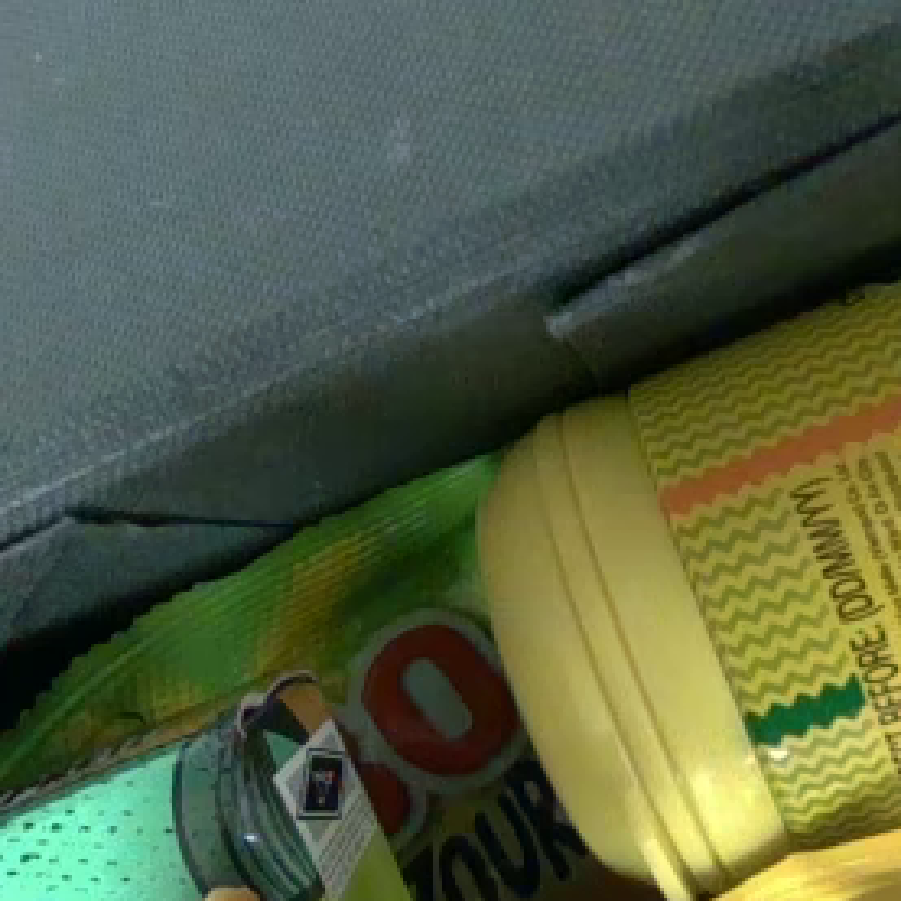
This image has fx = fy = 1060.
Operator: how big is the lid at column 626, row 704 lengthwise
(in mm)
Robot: Approximately 47 millimetres
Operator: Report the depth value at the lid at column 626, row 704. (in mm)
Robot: Approximately 95 millimetres
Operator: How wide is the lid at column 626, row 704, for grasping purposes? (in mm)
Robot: Approximately 19 millimetres
